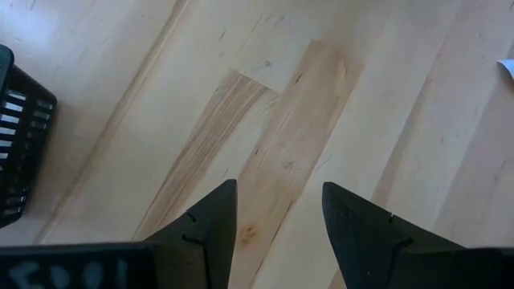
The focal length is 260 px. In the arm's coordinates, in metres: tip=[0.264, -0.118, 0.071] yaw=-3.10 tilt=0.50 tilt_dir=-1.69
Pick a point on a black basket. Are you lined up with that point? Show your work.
Black basket: at (27, 101)
Going straight down, the gripper lands at: (265, 189)
Error right in the image ≈ -0.144 m
Error up in the image ≈ 0.052 m
Image right, in the arm's axes = (cos(yaw), sin(yaw)) = (cos(-3.10), sin(-3.10)) = (-0.999, -0.042)
Image up, in the arm's axes = (-sin(yaw), cos(yaw)) = (0.042, -0.999)
Move = error right · image right + error up · image up = -0.144 · (-0.999, -0.042) + 0.052 · (0.042, -0.999) = (0.146, -0.046) m
Target = tip + move = (0.264, -0.118) + (0.146, -0.046) = (0.410, -0.164) m
Distance to move = √(0.146² + (-0.046)²) = 0.153 m
Lined up (within 0.02 m)? 0.153 ≥ 0.02, so no
